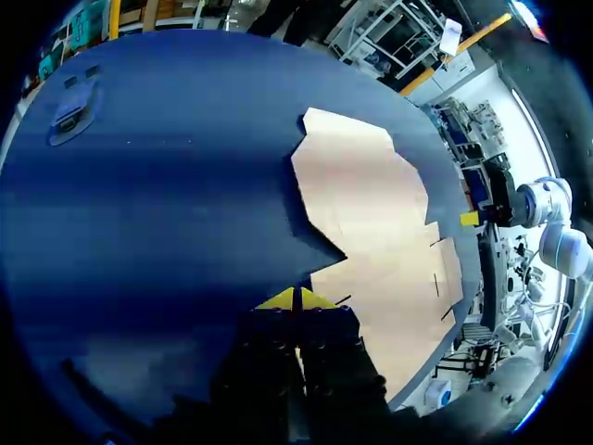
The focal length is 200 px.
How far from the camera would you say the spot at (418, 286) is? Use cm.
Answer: 22.4 centimetres
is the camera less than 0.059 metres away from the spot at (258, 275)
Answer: no
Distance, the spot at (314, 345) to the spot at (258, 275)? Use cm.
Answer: 8.4 centimetres
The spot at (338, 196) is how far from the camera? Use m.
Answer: 0.195 metres
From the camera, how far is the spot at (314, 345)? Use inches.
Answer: 2.5 inches
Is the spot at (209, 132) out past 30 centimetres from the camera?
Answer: no
